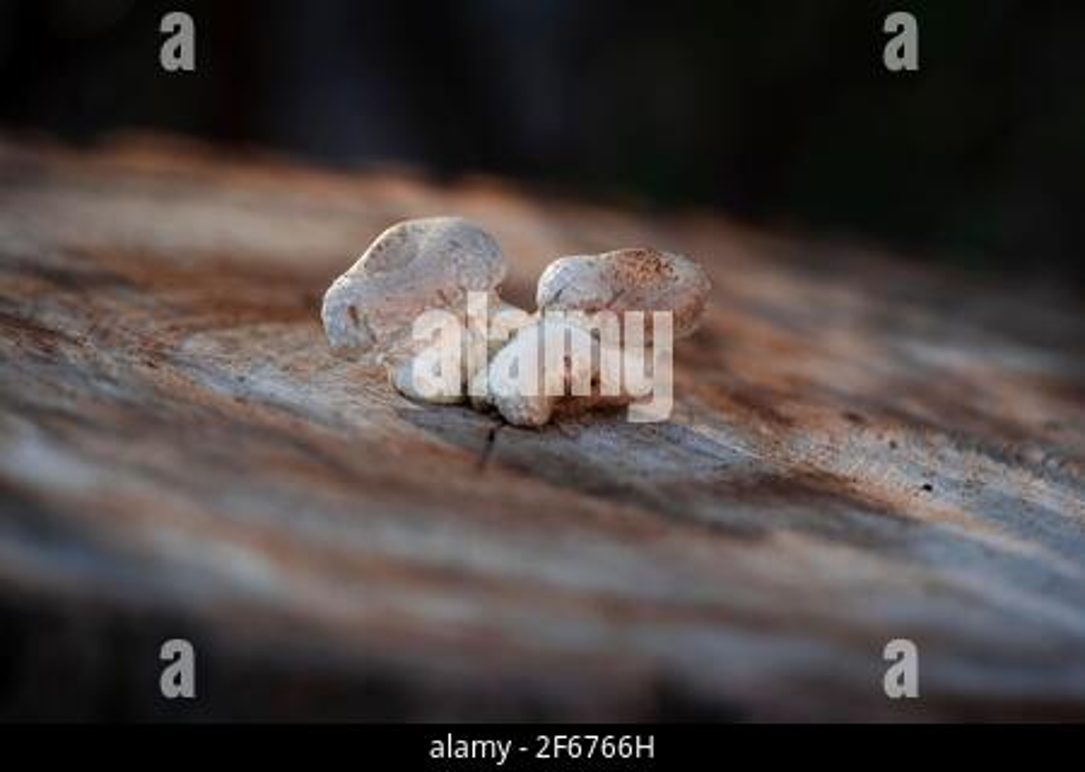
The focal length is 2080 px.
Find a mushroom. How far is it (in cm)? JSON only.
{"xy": [502, 338], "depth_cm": 35.3}
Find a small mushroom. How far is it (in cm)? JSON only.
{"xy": [413, 293], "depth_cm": 35.2}
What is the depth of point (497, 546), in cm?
28.1
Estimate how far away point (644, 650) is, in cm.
26.9
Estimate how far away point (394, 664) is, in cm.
26.4
